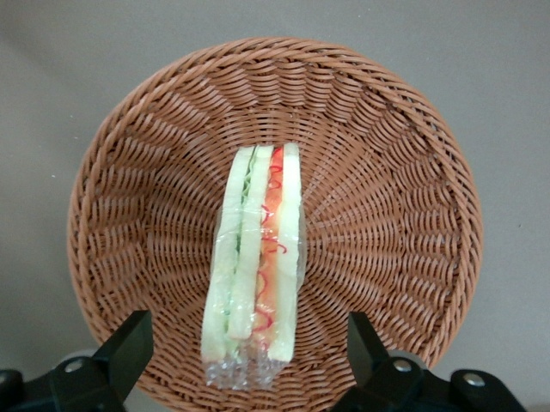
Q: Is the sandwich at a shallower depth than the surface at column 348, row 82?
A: Yes
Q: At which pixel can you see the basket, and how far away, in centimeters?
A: column 387, row 197, 27.0 cm
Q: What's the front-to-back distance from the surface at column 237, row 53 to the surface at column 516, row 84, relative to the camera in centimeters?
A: 5.9 cm
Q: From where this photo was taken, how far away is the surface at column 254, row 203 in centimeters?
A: 21.3 cm
